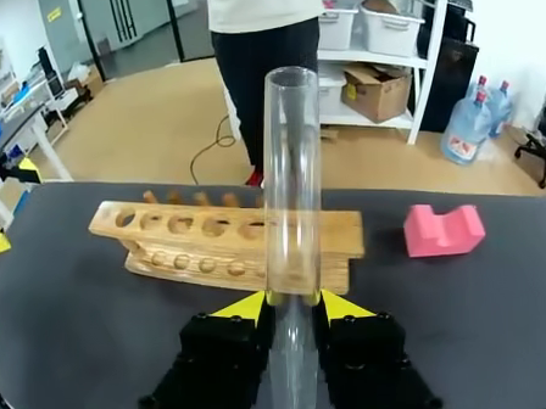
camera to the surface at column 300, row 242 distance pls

9.5 cm

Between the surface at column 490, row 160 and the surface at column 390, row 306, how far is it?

178.4 cm

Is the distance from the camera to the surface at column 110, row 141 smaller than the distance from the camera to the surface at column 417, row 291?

no

